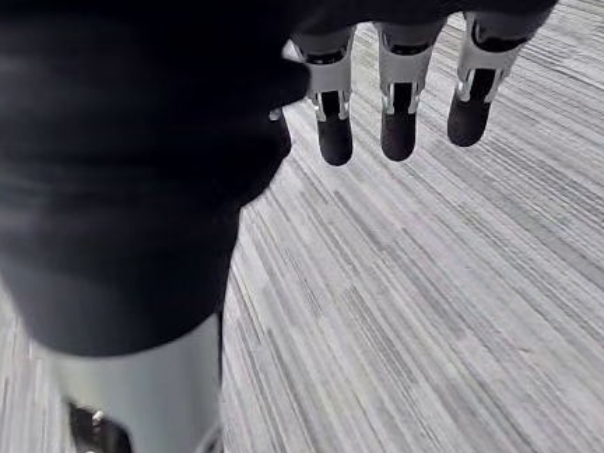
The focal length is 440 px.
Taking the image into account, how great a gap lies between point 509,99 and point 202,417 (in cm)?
72.3

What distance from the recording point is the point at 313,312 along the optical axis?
740 mm

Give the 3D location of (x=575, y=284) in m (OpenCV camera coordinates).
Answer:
(0.331, 0.070, 0.519)

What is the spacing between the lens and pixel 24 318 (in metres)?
0.082

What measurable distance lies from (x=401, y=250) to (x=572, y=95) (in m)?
0.336

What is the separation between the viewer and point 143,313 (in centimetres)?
7.9

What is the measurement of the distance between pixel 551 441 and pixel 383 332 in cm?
24.4

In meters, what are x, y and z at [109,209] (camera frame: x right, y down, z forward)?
(-0.026, -0.002, 0.062)

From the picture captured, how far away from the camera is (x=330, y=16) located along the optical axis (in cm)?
9.2

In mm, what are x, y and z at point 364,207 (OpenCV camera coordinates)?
(110, -33, 767)

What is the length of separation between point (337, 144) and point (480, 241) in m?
0.474

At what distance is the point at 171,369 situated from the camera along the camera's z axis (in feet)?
0.290

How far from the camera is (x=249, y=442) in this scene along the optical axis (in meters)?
0.703

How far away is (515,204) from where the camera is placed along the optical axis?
1.991 feet

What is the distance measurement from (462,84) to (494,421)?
1.584 feet

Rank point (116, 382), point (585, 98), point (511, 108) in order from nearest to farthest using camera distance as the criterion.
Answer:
point (116, 382), point (585, 98), point (511, 108)

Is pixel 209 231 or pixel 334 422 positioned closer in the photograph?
pixel 209 231

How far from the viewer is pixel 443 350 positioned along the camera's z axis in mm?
581

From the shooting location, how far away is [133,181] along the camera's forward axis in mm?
62

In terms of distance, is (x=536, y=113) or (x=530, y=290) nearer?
(x=530, y=290)

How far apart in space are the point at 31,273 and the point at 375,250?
0.672m

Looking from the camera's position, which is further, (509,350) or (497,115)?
(497,115)

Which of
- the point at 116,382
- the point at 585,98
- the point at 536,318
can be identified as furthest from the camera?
the point at 585,98
